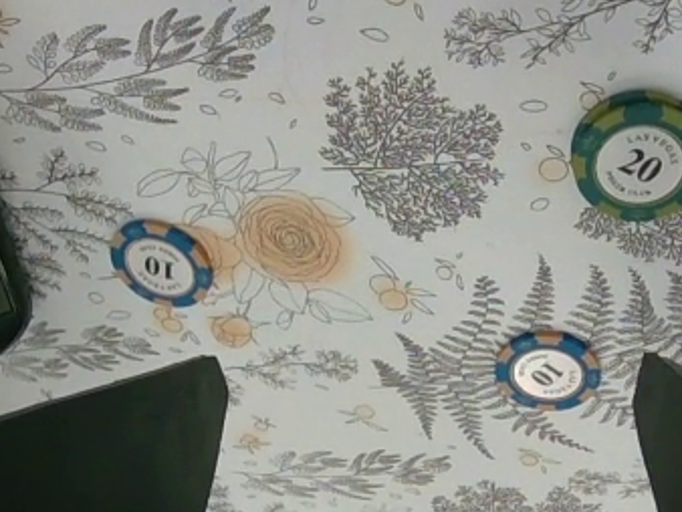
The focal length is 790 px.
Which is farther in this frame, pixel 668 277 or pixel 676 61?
pixel 668 277

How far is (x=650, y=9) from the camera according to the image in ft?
0.681

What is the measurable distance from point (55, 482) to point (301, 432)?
27.8cm

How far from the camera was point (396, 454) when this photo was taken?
35.0 cm

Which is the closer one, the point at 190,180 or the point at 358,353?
the point at 190,180

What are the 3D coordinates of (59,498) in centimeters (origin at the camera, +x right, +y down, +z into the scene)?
(-2.9, 2.5, 8.4)

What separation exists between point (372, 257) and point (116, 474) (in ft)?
0.632

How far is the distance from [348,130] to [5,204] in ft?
0.471

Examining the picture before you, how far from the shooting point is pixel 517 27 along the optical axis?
0.725ft

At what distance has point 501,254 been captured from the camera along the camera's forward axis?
27.0 centimetres

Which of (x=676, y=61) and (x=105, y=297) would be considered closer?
(x=676, y=61)

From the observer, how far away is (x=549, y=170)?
24.5 centimetres

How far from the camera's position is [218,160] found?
27.7 centimetres

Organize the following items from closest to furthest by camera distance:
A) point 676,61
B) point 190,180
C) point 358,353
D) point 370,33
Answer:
1. point 676,61
2. point 370,33
3. point 190,180
4. point 358,353

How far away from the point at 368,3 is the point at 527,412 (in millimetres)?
173

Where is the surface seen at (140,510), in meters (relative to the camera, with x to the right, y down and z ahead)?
(-0.026, 0.034, 0.106)

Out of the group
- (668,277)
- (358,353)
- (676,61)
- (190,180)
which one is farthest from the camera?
(358,353)

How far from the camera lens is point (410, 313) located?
297 mm

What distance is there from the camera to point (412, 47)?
23.4 centimetres

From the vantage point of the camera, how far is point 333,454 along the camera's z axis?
36.1 centimetres

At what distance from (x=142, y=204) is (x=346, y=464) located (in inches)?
5.94

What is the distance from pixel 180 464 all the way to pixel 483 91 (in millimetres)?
155

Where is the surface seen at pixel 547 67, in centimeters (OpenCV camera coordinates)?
(6.0, -5.5, 22.5)
